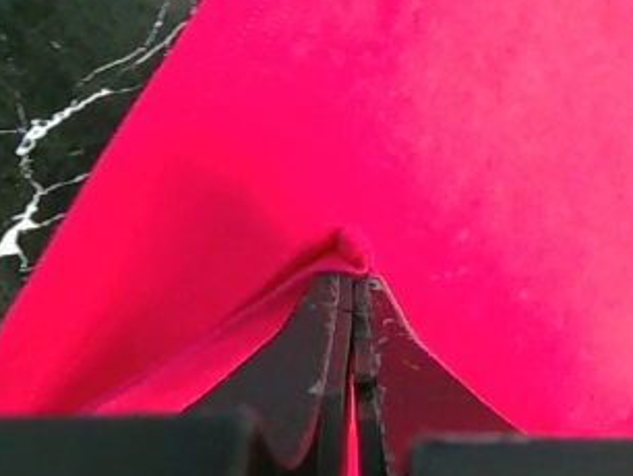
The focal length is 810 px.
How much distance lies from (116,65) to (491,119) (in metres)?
0.114

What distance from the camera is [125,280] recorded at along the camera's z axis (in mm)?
204

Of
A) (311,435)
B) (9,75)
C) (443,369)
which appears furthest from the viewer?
(9,75)

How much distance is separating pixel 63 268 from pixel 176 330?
0.032m

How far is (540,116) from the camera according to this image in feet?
0.844

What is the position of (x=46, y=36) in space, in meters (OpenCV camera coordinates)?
(-0.067, -0.050, 0.202)

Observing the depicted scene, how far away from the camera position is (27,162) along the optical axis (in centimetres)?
20.0

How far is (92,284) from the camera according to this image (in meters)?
0.201

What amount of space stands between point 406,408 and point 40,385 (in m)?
0.134

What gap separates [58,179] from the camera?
0.203 meters

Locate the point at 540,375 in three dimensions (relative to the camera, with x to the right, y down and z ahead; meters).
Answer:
(0.071, 0.044, 0.255)

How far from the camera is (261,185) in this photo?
220 millimetres

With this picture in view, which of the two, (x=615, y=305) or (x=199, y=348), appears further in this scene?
(x=615, y=305)

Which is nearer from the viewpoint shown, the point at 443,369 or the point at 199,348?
the point at 443,369

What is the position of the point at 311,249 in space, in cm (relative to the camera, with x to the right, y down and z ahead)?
(-0.1, 0.3, 22.3)

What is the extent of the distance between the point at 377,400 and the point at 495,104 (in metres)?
0.180

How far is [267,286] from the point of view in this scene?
21.5 centimetres

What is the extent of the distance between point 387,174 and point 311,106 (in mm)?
30

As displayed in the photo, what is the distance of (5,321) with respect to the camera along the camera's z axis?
7.67 inches

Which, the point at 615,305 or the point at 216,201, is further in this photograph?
the point at 615,305

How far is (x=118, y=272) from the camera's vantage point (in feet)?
0.670

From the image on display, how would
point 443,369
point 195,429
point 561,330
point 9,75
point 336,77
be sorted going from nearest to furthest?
1. point 195,429
2. point 443,369
3. point 9,75
4. point 336,77
5. point 561,330

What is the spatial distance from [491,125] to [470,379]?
0.259 ft
